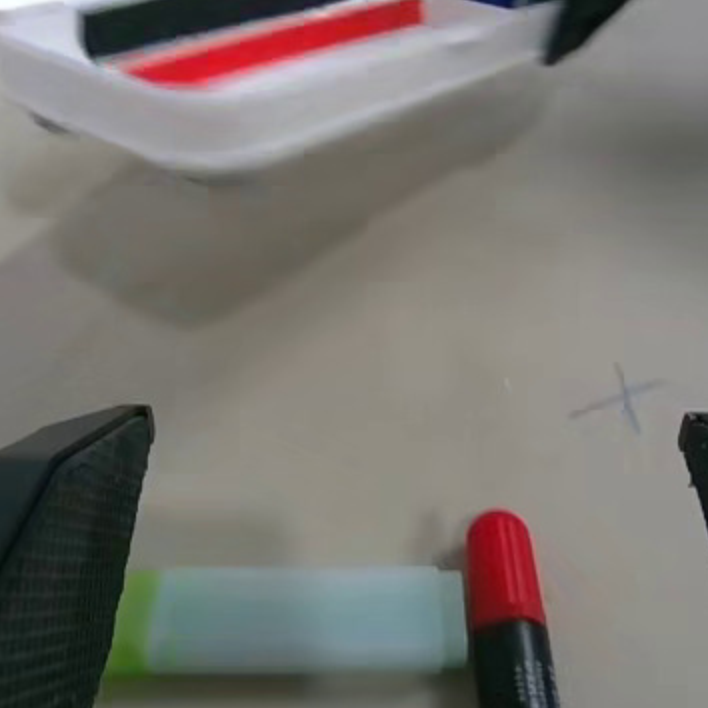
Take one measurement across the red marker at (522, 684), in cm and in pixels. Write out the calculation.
Actual span ≈ 1.6 cm
Endpoints: (478, 690), (555, 681)
Apparent span = √((555 − 478)² + (690 − 681)²) = 78 px
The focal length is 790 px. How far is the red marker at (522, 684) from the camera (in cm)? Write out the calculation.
Depth = focal length × actual span / apparent span = 790 × 1.6 / 78 = 16.2 cm
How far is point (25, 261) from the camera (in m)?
0.283
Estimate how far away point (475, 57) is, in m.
0.238
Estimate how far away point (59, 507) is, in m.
0.072
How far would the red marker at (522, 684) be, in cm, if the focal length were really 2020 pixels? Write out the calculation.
Depth = focal length × actual span / apparent span = 2020 × 1.6 / 78 = 41.4 cm
